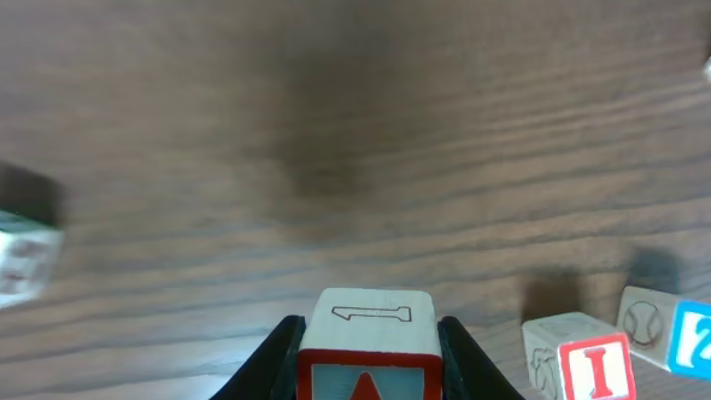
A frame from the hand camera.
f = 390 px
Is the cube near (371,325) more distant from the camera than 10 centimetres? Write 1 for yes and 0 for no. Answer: 0
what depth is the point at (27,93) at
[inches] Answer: 6.6 inches
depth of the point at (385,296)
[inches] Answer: 3.9 inches
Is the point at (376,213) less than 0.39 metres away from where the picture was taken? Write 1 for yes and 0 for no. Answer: 1
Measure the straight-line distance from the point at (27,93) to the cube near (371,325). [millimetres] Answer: 181 millimetres
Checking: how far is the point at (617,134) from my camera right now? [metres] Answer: 0.185 metres
